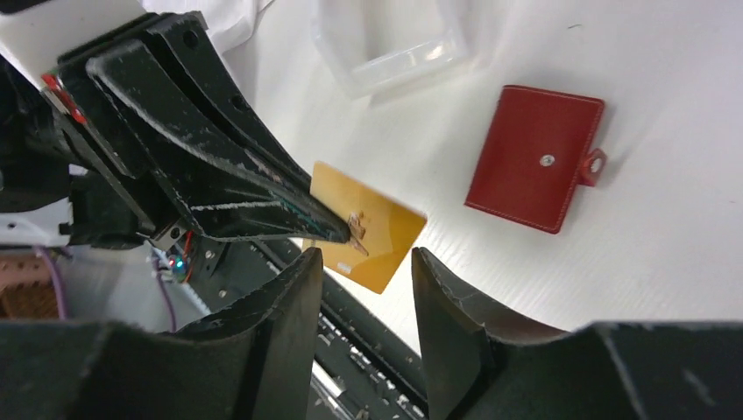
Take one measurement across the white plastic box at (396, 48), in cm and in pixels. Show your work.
Real span ≈ 12.8 cm
Endpoints: (318, 48), (467, 48)
Span in pixels = 467 - 318 = 149 px
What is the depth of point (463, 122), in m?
0.339
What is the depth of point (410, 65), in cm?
33.0
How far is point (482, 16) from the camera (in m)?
0.334
